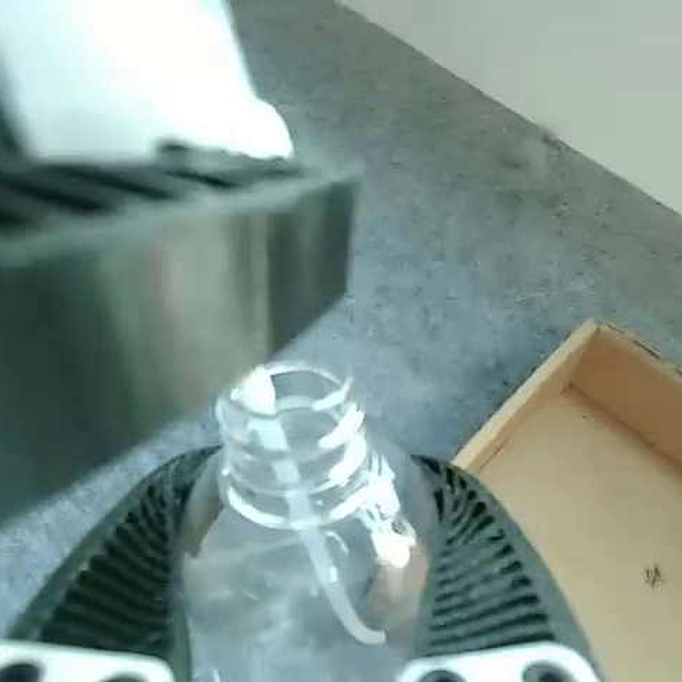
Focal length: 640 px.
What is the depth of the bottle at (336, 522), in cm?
10.1
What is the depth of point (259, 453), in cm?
9.7
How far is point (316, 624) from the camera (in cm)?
9.6
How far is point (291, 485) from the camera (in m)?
0.098
